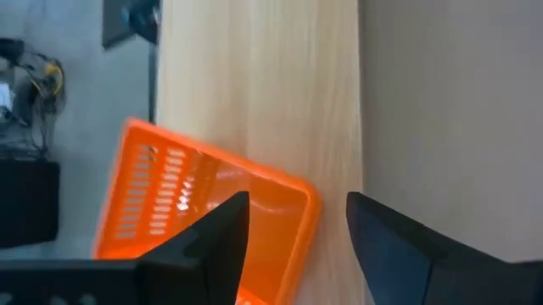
The distance from the camera to the point at column 61, row 192 is 208.1 centimetres.
Comparing the point at column 145, row 18 with the point at column 258, row 140, the nearer to the camera is the point at column 258, row 140.
The range from the camera to the point at column 53, row 136 is 221.5 centimetres.
The picture puts the point at column 42, row 237 at a depth of 194.4 centimetres.
